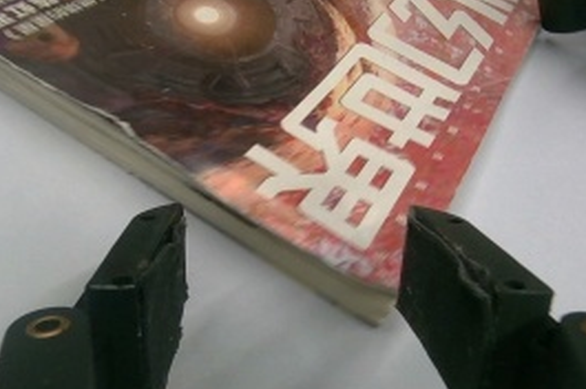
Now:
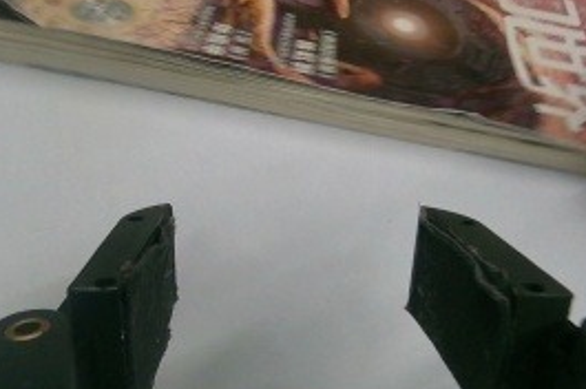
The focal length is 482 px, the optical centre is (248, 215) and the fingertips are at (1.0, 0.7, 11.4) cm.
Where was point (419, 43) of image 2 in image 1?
[201, 36]
